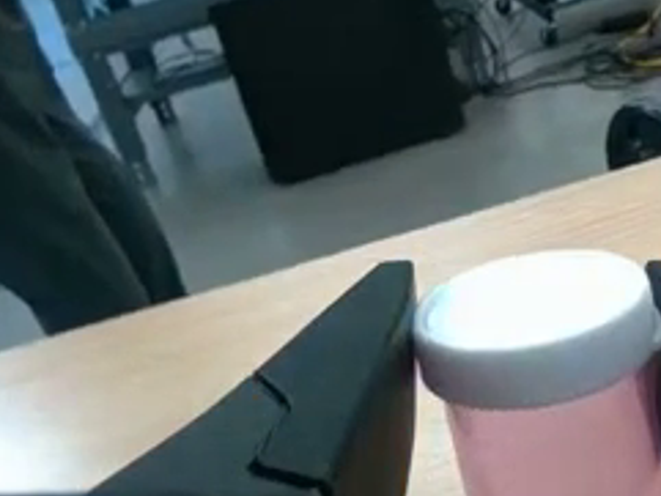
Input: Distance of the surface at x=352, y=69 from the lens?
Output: 246.3 centimetres.
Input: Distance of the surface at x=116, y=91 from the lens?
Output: 273.6 centimetres.
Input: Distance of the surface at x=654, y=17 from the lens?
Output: 268.6 centimetres.
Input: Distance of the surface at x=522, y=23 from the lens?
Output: 312.2 centimetres.
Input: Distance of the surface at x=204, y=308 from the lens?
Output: 25.1 centimetres.
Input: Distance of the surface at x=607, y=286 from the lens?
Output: 9.8 centimetres.
